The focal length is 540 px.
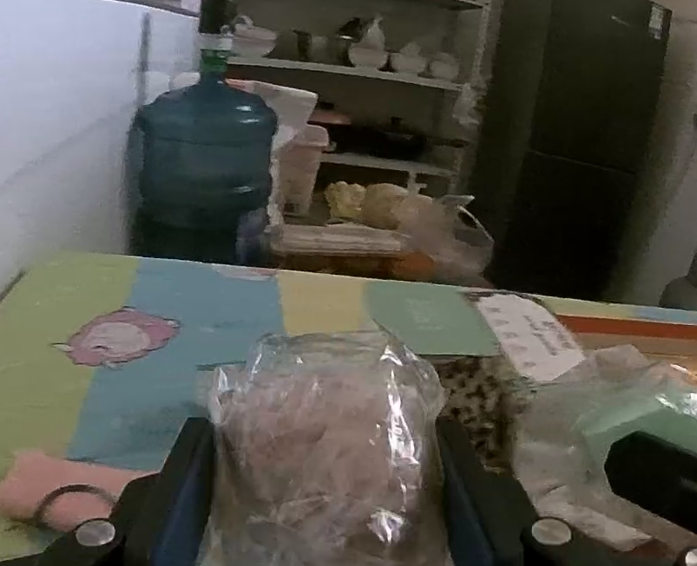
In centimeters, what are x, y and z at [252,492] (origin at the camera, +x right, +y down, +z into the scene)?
(-1.8, 4.0, 9.6)

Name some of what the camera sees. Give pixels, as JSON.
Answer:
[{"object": "hair tie", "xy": [53, 497]}, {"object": "water jug", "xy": [206, 164]}]

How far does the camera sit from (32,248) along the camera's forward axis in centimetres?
47.9

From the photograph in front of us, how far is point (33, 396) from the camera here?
283mm

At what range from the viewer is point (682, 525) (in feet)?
0.351

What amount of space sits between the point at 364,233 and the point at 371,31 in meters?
1.099

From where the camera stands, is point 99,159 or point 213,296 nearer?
point 213,296

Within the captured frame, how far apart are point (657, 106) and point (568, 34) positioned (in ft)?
2.146

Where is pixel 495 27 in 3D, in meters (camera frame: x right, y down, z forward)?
(0.650, -1.119, 2.083)

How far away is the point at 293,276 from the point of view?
480mm

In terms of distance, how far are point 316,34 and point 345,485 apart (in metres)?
2.200

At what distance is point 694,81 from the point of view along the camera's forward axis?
1.758 meters

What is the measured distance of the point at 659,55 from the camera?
5.569ft

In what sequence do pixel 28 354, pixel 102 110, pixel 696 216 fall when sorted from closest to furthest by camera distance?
pixel 28 354 → pixel 102 110 → pixel 696 216

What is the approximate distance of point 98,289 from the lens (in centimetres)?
41.1

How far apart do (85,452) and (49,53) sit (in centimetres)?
43.0

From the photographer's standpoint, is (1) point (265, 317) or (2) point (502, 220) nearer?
(1) point (265, 317)

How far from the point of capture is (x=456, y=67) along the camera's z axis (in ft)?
6.260
